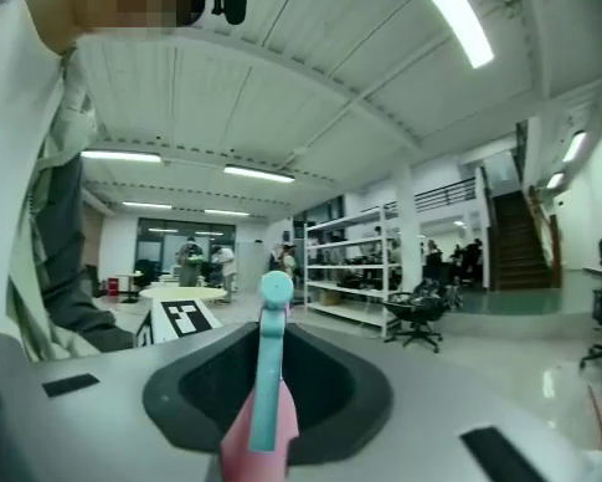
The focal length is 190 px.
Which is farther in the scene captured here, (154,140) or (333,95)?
(154,140)

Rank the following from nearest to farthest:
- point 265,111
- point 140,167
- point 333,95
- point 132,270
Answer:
point 333,95 → point 265,111 → point 140,167 → point 132,270

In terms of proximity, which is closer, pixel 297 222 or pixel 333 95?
pixel 333 95

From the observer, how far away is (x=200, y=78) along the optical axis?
132.4cm

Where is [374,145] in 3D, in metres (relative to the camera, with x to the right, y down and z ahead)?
(1.215, -1.501, 2.791)

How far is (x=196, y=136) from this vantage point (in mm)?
2187

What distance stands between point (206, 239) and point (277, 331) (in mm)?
5093

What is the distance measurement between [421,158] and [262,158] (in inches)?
104.73

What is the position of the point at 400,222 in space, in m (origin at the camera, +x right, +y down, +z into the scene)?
(1.672, -0.288, 3.044)

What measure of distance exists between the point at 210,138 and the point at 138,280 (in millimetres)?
3713

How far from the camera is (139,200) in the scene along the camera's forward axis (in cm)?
345.7

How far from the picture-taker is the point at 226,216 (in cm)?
481.1

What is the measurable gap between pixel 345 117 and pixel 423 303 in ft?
8.13

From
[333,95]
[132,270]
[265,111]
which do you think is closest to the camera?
[333,95]

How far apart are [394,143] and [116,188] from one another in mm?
5650

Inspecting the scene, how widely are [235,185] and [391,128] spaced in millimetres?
3110

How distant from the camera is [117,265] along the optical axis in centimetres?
332.4

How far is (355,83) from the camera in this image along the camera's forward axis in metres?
1.64

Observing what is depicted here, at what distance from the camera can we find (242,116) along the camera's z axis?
198.0 centimetres

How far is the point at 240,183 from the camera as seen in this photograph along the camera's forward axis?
146.09 inches

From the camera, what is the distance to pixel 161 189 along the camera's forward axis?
3.48 metres

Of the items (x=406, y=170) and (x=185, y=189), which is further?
(x=185, y=189)

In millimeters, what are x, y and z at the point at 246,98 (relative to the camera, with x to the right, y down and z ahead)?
(-560, -1601, 1722)
